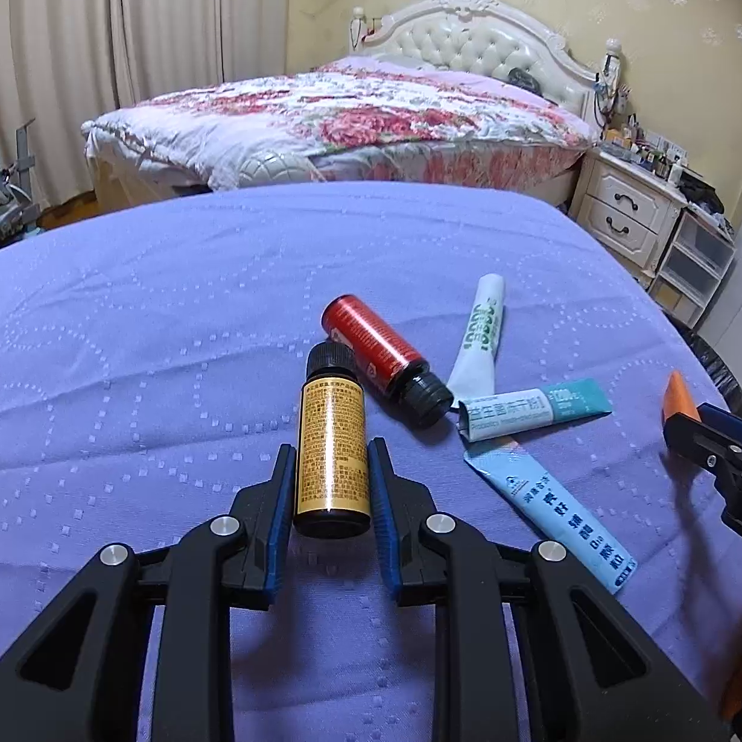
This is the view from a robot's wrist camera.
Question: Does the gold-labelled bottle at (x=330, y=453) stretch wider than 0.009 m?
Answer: yes

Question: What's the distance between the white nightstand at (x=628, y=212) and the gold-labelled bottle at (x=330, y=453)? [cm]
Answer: about 183.9 cm

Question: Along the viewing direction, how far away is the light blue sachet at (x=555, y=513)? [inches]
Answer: about 4.4 in

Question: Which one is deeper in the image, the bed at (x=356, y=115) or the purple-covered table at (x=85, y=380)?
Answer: the bed

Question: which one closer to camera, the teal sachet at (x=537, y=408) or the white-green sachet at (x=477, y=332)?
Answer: the teal sachet

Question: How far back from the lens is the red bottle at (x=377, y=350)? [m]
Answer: about 0.157 m

